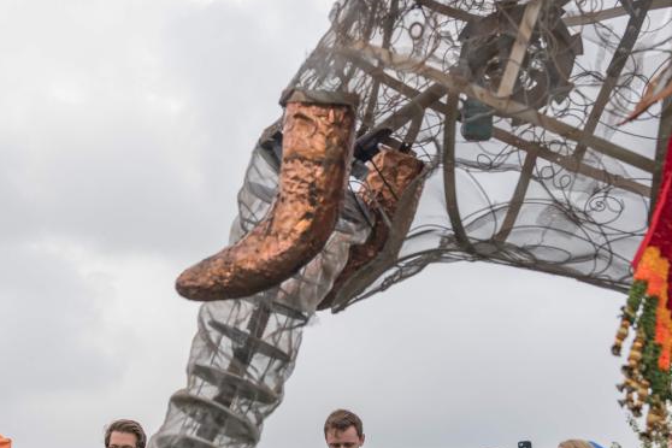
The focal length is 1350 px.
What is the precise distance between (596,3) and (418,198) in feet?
3.15

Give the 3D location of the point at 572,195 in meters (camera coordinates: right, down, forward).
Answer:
(0.84, -0.10, 4.85)

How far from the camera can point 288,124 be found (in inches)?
167

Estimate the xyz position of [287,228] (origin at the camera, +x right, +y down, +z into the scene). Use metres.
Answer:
(-0.15, 0.01, 4.10)

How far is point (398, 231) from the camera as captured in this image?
4.86 metres

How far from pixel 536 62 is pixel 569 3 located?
0.22m

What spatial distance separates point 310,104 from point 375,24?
37 cm

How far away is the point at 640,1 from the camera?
446cm

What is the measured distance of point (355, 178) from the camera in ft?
15.7

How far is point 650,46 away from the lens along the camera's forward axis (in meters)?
4.45

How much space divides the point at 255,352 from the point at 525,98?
119 cm

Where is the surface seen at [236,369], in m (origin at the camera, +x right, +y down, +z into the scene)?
(-0.32, 0.47, 4.37)

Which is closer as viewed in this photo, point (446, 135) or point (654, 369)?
point (654, 369)

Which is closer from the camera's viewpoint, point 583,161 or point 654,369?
point 654,369

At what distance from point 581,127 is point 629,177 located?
0.37 metres

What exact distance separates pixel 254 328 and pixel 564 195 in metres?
1.24

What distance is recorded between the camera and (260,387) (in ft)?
14.3

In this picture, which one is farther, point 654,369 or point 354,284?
point 354,284

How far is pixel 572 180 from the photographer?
15.8 feet

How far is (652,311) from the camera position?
3.78 m

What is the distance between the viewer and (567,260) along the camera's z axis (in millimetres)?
5000
